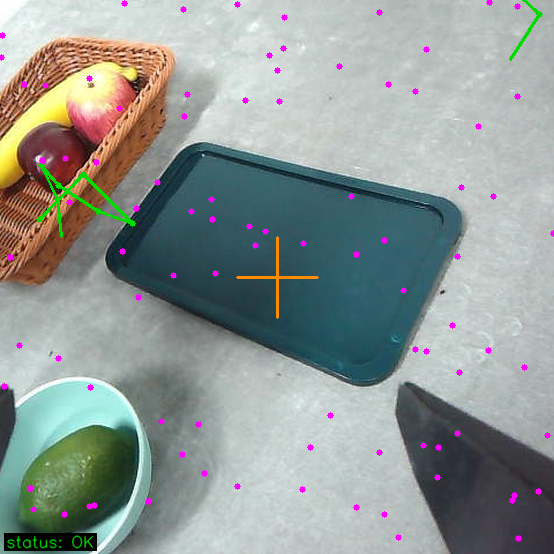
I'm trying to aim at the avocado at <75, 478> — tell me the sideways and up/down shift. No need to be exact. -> 8 cm to the left, 17 cm down
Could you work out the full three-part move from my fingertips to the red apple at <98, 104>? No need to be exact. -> 10 cm to the left, 4 cm up, 41 cm forward
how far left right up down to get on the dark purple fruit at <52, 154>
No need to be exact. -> 14 cm to the left, 0 cm up
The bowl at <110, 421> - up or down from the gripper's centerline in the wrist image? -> down
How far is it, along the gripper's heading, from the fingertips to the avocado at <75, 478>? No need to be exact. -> about 16 cm
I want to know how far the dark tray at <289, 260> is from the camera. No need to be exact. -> about 41 cm
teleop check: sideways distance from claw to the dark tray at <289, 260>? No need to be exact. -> 7 cm to the right
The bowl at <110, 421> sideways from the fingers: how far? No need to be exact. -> 7 cm to the left
